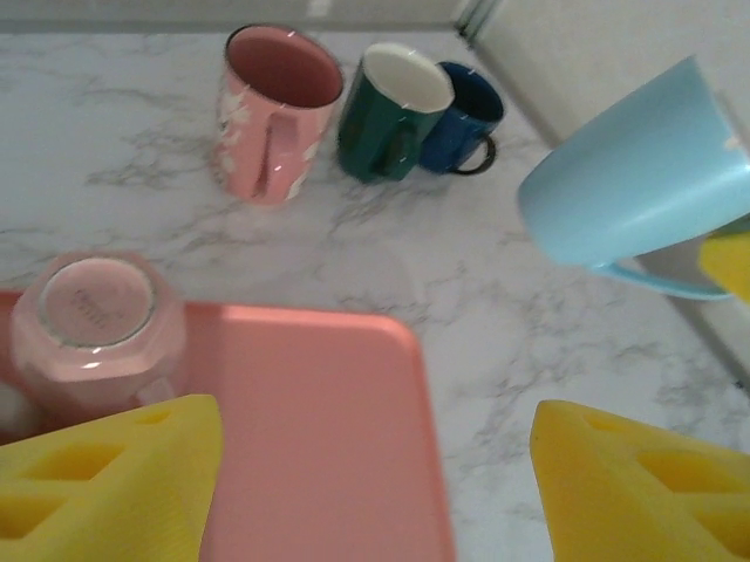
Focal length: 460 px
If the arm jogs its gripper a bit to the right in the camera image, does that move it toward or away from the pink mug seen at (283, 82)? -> away from
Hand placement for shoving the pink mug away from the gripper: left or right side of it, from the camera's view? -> right
